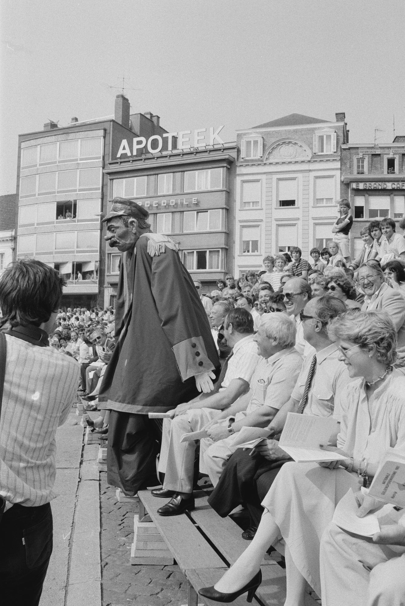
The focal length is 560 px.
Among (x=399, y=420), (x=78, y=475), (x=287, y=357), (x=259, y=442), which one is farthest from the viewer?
(x=78, y=475)

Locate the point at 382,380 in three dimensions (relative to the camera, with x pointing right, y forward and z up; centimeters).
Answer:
(98, 307, -42)

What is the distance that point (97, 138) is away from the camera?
143ft

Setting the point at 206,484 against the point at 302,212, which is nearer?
the point at 206,484

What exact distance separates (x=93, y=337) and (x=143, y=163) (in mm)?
27261

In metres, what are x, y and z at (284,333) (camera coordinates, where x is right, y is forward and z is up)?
(0.65, 4.47, -0.24)

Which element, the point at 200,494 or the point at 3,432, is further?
the point at 200,494

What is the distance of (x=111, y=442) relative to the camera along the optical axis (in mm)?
4707

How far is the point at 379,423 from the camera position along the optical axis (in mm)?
2936

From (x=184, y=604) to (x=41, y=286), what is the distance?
2306 mm

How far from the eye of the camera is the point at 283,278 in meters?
10.2

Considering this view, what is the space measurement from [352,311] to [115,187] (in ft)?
132

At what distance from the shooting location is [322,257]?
13.6 metres

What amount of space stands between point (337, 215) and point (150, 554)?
34.2 m

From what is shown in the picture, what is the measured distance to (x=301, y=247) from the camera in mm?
37281

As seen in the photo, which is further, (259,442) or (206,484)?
(206,484)

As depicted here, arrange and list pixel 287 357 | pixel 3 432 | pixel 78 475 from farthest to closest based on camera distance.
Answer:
pixel 78 475 > pixel 287 357 > pixel 3 432

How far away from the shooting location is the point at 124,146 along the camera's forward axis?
42.1m

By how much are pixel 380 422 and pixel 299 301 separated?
347 cm

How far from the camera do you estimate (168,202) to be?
40062 millimetres

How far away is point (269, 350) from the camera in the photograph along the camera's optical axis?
4.54 m

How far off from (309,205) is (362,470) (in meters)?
35.4

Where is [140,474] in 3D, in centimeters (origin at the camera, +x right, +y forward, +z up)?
(-52, 470, -143)
